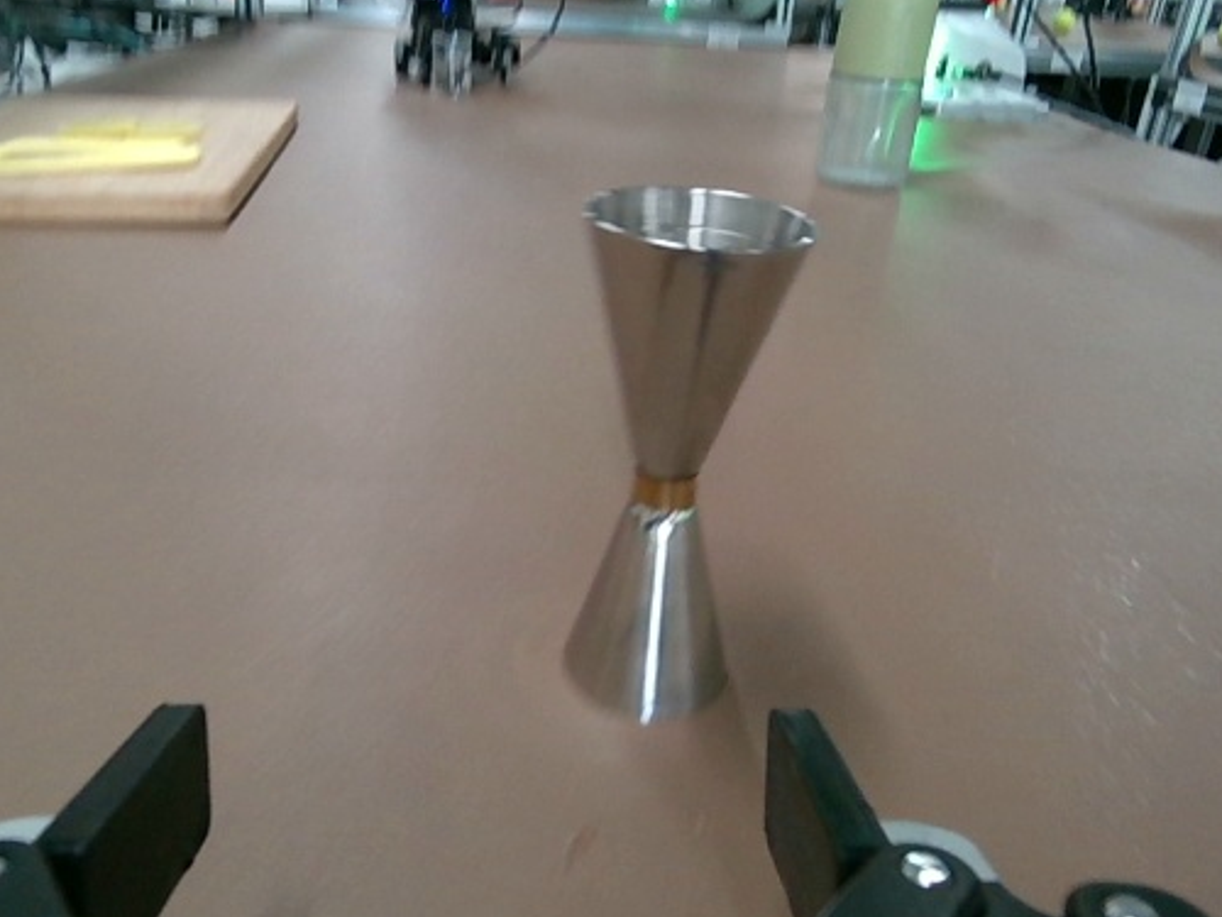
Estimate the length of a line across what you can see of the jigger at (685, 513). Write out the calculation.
True size ≈ 12.2 cm
Opposite edges: (675, 717), (702, 189)
Size in pixels = √((702 − 675)² + (717 − 189)²) = 529 px
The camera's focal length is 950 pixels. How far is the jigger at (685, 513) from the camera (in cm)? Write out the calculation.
Depth = focal length × true size / size in pixels = 950 × 12.2 / 529 = 21.9 cm
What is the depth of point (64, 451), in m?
0.32
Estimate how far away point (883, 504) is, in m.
0.31
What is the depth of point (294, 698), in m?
0.22
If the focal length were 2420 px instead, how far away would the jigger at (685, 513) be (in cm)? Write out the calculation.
Depth = focal length × true size / size in pixels = 2420 × 12.2 / 529 = 55.8 cm
